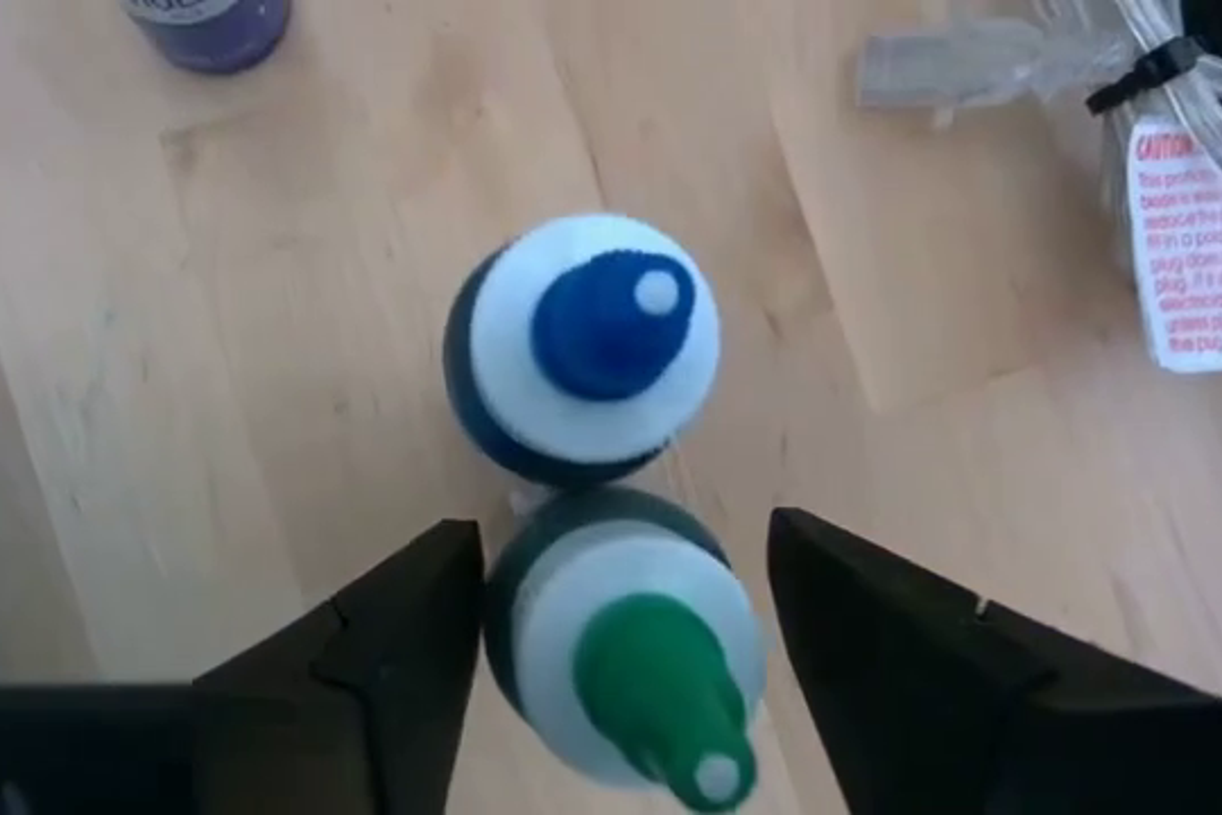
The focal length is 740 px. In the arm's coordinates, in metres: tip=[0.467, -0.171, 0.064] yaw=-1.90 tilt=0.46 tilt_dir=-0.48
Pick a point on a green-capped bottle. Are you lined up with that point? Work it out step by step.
Green-capped bottle: at (621, 646)
Spot straight below the gripper: (626, 534)
Gap right in the image ≈ -0.006 m
Gap up in the image ≈ -0.010 m
Image right, in the arm's axes = (cos(yaw), sin(yaw)) = (cos(-1.90), sin(-1.90)) = (-0.323, -0.946)
Image up, in the arm's axes = (-sin(yaw), cos(yaw)) = (0.946, -0.323)
Move = gap right * image right + gap up * image up = -0.006 * (-0.323, -0.946) + (-0.010) * (0.946, -0.323) = (-0.008, 0.009) m
Goal = tip + move = (0.467, -0.171) + (-0.008, 0.009) = (0.459, -0.162) m
Distance to move = sqrt((-0.008)^2 + 0.009^2) = 0.012 m
Lined up (within 0.02 m)? 0.012 < 0.02, so yes
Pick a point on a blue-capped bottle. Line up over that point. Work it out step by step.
Blue-capped bottle: at (582, 347)
Spot straight below the gripper: (626, 534)
Gap right in the image ≈ -0.011 m
Gap up in the image ≈ 0.020 m
Image right, in the arm's axes = (cos(yaw), sin(yaw)) = (cos(-1.90), sin(-1.90)) = (-0.323, -0.946)
Image up, in the arm's axes = (-sin(yaw), cos(yaw)) = (0.946, -0.323)
Move = gap right * image right + gap up * image up = -0.011 * (-0.323, -0.946) + 0.020 * (0.946, -0.323) = (0.022, 0.004) m
Goal = tip + move = (0.467, -0.171) + (0.022, 0.004) = (0.489, -0.167) m
Distance to move = sqrt(0.022^2 + 0.004^2) = 0.022 m
Lined up before moving (within 0.02 m)? 0.022 >= 0.02, so no
